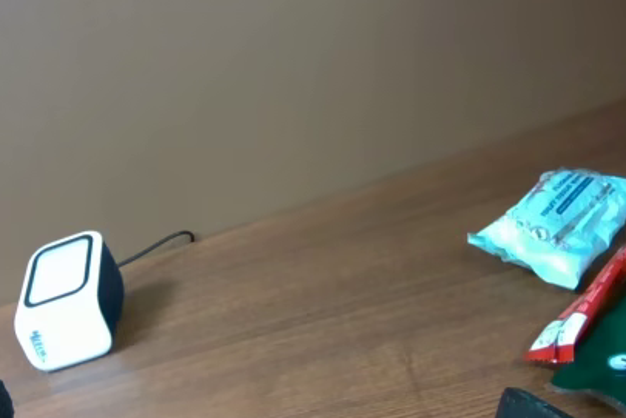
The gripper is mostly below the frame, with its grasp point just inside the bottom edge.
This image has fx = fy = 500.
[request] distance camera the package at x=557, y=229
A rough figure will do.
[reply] Roughly 15 in.
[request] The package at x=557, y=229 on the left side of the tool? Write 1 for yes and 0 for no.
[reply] 0
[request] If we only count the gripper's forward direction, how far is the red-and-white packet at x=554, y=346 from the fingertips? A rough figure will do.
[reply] Roughly 7 in.
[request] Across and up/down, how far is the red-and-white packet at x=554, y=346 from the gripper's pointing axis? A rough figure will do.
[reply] 7 in to the right; 4 in down.
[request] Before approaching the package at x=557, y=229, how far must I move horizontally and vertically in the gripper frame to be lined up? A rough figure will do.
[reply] 9 in to the right; 3 in down.
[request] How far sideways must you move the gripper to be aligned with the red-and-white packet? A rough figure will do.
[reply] 7 in to the right.
